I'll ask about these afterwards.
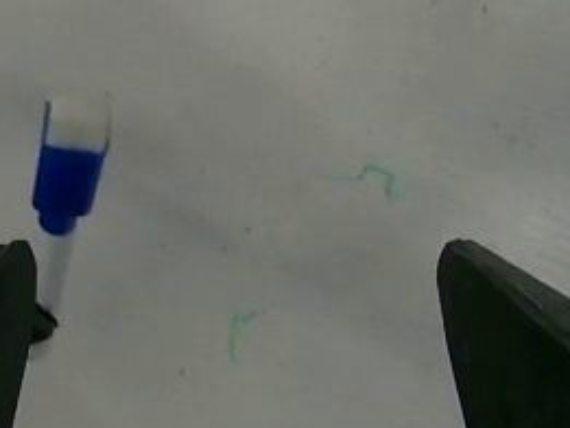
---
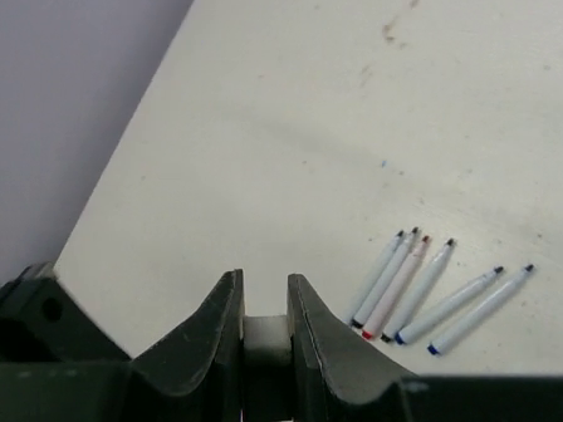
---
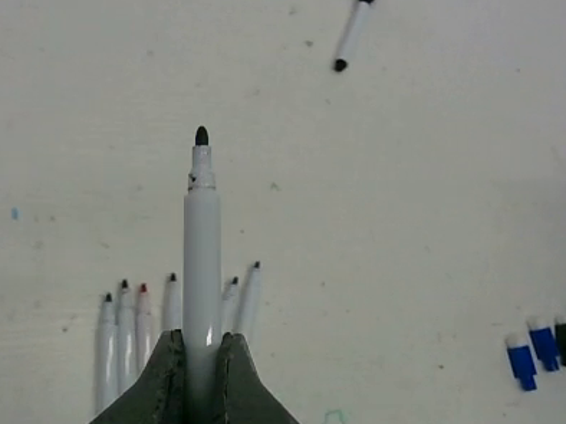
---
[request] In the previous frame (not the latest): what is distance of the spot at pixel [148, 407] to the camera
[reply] 4.1 cm
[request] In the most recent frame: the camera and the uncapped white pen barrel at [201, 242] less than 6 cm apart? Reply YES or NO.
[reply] NO
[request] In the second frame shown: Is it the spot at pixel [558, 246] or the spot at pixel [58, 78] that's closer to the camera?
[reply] the spot at pixel [558, 246]
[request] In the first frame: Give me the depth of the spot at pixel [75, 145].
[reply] 15.9 cm
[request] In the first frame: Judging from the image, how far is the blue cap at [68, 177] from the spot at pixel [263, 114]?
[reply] 16.8 cm
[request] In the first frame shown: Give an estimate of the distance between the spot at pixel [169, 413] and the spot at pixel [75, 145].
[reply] 23.9 cm
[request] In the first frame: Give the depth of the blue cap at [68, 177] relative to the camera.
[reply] 16.5 cm
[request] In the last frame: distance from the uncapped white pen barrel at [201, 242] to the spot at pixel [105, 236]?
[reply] 18.4 cm
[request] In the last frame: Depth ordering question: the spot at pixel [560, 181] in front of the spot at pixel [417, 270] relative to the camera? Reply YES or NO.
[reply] NO
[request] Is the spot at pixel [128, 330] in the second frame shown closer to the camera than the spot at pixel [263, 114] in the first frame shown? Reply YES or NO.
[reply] NO
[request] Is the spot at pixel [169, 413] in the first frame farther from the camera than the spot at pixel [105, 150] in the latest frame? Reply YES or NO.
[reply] YES
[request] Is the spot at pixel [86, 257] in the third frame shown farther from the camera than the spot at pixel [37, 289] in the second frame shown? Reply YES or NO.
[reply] YES
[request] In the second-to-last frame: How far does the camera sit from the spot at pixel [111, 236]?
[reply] 58.2 cm
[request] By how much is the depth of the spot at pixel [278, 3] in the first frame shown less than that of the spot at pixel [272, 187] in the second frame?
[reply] 14.9 cm
